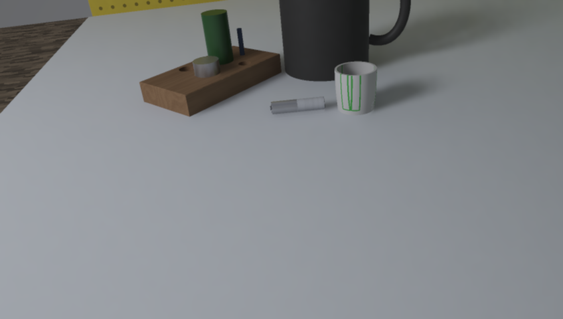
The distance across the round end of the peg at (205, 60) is 2.4 centimeters.
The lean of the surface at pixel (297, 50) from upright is 0°.
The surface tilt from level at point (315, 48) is 90°.
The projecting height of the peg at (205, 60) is 1.2 centimeters.
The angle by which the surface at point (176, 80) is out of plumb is 90°.
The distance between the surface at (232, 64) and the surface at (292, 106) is 10.0 centimeters.
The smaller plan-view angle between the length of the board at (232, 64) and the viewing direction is 43°.
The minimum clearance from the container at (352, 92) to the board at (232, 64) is 9.6 centimeters.
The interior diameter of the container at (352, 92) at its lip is 3.0 centimeters.
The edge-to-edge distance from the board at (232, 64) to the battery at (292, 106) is 5.6 centimeters.
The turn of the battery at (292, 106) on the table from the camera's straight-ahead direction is 90°.
